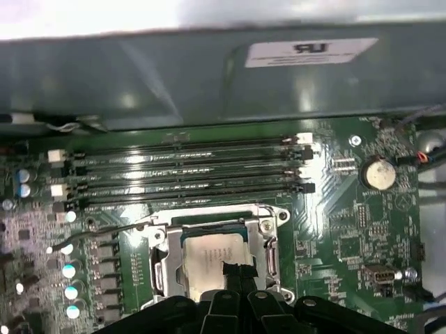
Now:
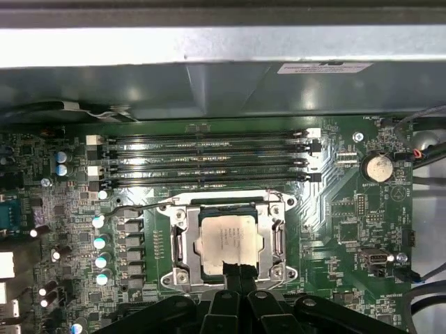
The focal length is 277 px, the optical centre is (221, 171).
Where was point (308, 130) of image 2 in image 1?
[298, 135]
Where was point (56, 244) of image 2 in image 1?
[21, 273]
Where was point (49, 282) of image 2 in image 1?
[15, 317]
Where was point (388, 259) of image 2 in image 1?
[396, 276]
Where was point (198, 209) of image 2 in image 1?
[179, 230]
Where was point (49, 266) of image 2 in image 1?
[15, 298]
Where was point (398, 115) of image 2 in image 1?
[398, 115]
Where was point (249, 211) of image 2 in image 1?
[237, 229]
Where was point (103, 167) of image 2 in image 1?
[70, 185]
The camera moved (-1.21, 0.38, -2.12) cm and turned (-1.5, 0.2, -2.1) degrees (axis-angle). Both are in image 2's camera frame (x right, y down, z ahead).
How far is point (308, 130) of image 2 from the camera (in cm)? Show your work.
In image 1: (298, 135)
Lens distortion: small
Corrected for the turn = (298, 135) rotated by (1.5, -0.2, 2.1) degrees = (299, 130)
Parallax in x = 299 - 308 = -9 px, too small to triangulate
Depth by eye: about 18.9 cm
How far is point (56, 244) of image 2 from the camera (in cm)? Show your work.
In image 1: (21, 273)
Lens distortion: small
Corrected for the turn = (21, 273) rotated by (1.5, -0.2, 2.1) degrees = (18, 258)
Parallax in x = 18 - 56 = -38 px
Pixels from centre = 18 - 221 = -203 px
Depth = (focal length * move right - pixels from centre * move ahead) / parallax = (277 * (-1.21) - (-203) * (-2.12)) / (-38) = (-335.17 - 430.36) / (-38) = -765.53 / (-38) = 20.1 cm
